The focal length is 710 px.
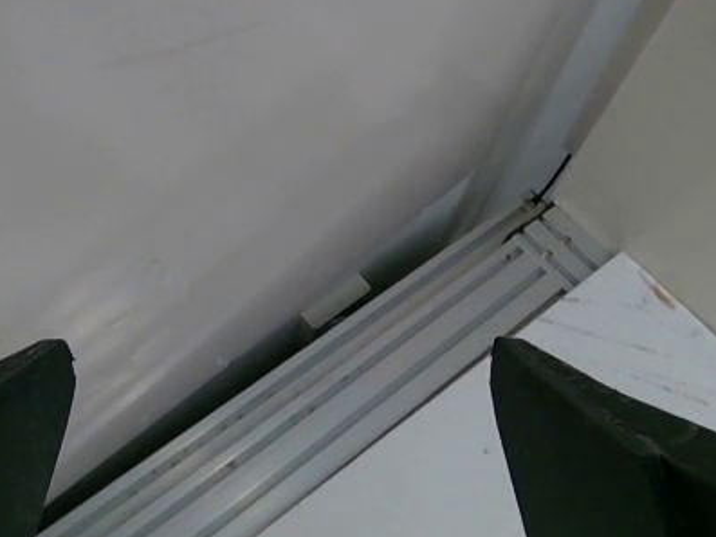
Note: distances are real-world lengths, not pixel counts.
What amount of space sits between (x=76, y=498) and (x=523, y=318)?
0.432 meters

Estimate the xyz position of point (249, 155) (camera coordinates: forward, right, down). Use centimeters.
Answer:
(39.2, -6.1, -6.3)

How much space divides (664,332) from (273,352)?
38.2 centimetres

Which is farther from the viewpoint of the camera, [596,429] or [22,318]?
[22,318]

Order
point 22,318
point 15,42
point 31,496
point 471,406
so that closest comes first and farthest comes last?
point 31,496, point 15,42, point 22,318, point 471,406

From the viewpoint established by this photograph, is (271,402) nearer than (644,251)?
Yes

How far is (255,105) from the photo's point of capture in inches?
14.12

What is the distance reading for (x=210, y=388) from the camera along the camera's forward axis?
661mm

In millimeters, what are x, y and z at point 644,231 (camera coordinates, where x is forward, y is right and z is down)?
(690, 271, -35)

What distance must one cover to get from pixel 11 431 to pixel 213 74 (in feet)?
0.745

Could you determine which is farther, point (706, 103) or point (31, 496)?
point (706, 103)

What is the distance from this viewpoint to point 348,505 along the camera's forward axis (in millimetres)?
544

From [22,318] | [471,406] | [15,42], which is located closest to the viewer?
[15,42]

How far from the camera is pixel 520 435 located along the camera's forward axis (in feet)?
0.438

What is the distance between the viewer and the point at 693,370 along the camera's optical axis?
661 millimetres

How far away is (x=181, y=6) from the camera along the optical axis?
0.264 meters

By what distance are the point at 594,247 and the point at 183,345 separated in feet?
1.405

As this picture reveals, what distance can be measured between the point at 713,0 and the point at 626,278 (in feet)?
0.875

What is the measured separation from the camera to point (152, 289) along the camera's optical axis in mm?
419

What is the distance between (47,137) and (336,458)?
386mm

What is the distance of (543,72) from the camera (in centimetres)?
72.7

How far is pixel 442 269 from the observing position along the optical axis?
711 mm

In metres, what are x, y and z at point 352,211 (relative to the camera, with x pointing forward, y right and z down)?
(0.610, -0.006, -0.049)
